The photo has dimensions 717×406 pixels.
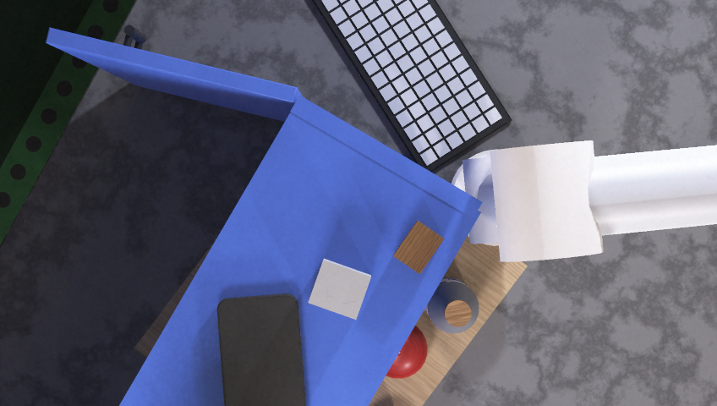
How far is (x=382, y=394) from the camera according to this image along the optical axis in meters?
2.19

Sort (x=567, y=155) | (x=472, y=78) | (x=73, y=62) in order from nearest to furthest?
(x=567, y=155)
(x=472, y=78)
(x=73, y=62)

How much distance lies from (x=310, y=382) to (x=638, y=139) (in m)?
0.79

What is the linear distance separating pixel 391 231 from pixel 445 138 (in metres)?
0.64

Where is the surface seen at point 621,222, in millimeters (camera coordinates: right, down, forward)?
(230, 17, 1526)

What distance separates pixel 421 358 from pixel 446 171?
9.39 inches

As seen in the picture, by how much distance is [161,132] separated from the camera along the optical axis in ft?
7.18

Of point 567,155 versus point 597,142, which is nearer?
point 567,155

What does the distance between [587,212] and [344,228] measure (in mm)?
214

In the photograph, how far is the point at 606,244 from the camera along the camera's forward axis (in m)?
2.19

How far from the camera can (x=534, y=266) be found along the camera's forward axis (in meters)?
2.19

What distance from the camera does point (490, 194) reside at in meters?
1.78

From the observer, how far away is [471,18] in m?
2.19

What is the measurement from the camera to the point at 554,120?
86.14 inches

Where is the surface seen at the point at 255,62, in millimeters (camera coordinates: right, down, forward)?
(-129, -177, 2188)

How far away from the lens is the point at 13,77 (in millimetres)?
2567
